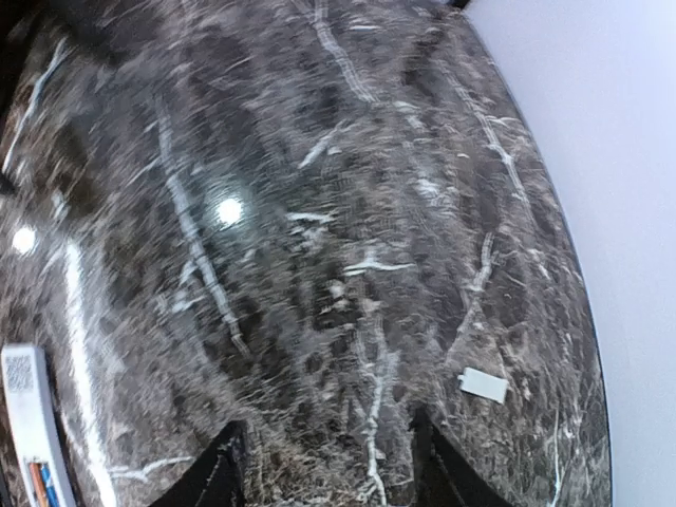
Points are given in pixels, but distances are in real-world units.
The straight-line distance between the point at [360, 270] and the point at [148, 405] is twenty-two centimetres.
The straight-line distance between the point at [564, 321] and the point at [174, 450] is forty-seven centimetres.
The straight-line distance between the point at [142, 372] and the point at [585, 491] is fifty-seven centimetres.
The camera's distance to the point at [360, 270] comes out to thirty-three centimetres.
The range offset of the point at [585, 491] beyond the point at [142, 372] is nine centimetres.
